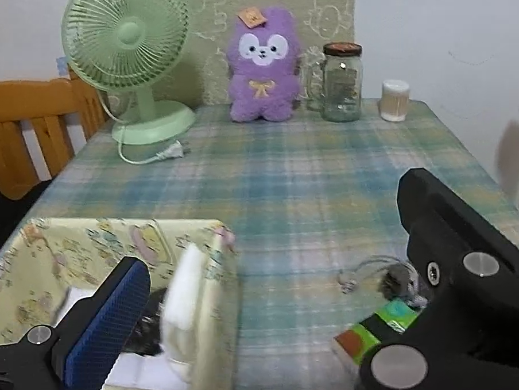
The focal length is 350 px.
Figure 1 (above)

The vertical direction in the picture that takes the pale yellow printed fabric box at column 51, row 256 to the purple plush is up.
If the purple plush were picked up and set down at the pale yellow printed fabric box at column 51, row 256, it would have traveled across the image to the left.
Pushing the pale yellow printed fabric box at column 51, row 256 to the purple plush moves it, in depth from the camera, farther
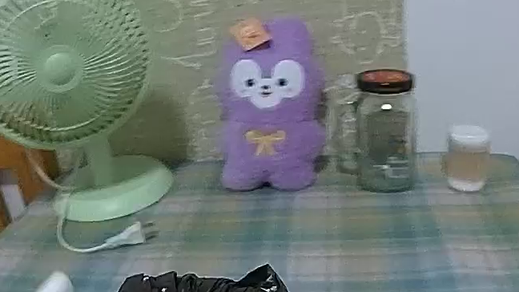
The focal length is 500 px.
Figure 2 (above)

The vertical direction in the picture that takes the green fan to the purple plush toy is down.
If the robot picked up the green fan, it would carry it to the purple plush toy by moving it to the right in the frame.
